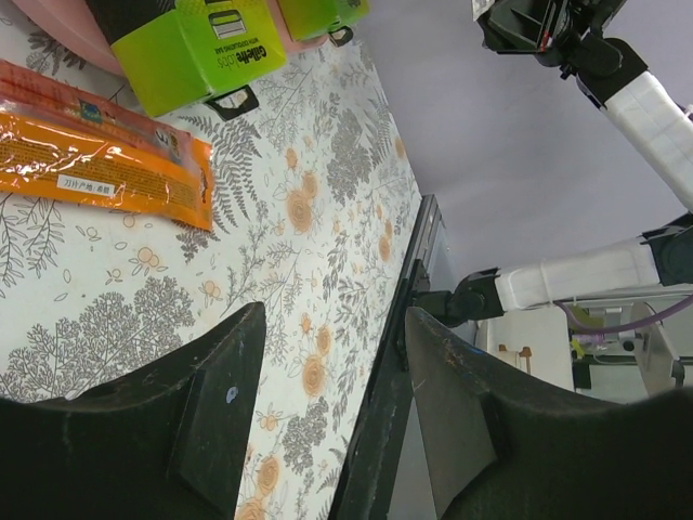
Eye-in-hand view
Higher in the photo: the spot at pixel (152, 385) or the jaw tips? The jaw tips
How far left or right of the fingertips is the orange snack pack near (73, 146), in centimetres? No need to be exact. Left by 14 cm
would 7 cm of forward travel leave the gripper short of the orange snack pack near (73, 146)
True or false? True
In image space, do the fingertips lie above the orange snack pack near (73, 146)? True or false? False
